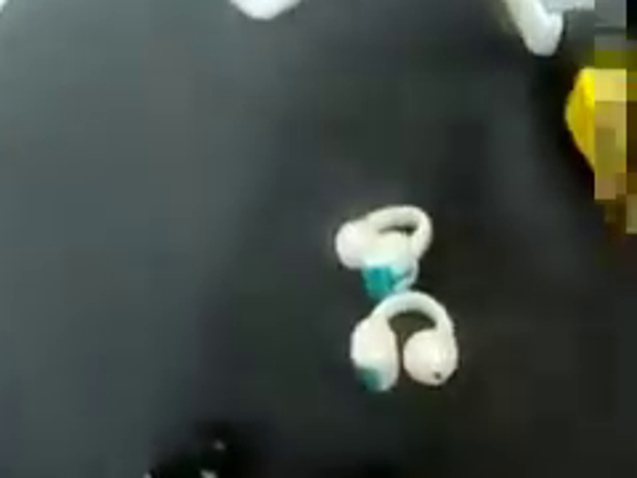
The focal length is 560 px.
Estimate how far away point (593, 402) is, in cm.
13.3
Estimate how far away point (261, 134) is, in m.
0.22
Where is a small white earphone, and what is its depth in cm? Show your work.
Position in the image: (428, 354)
Edge pixels: (352, 345), (455, 335)
Span in pixels = sqrt((455 - 352)**2 + (345 - 335)**2) = 103 px
Physical span ~ 2.7 cm
Depth = focal length * physical span / span in pixels = 560 * 2.7 / 103 = 14.7 cm
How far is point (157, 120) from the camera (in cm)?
24.3
